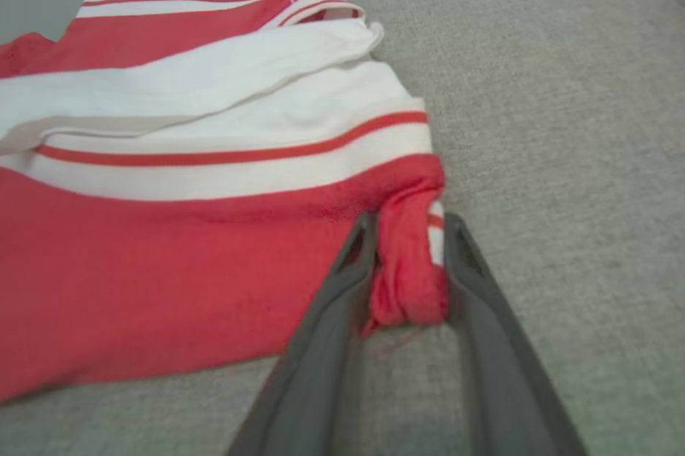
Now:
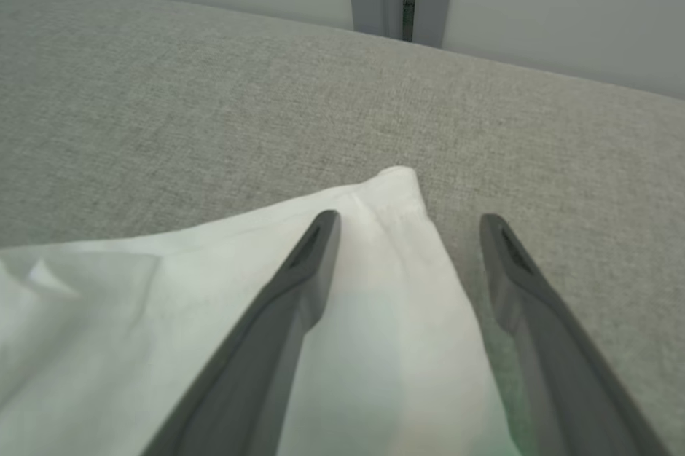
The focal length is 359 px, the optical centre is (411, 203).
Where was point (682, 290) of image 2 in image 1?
out of view
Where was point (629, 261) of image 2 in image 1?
out of view
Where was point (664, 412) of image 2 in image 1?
[390, 11]
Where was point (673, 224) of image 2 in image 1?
out of view
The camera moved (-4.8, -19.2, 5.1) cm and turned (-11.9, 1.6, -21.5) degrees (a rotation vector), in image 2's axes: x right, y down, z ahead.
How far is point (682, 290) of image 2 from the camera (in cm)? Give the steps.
Same point in image 1: out of view, so can't triangulate
Depth by eye: about 12.4 cm
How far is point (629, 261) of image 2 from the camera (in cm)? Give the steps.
Same point in image 1: out of view, so can't triangulate
Depth by eye: about 12.8 cm
